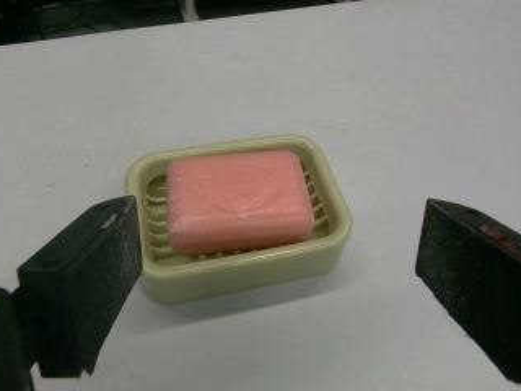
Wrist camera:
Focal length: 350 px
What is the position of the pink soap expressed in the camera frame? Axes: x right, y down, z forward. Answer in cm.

[-0.3, -0.1, 18.5]

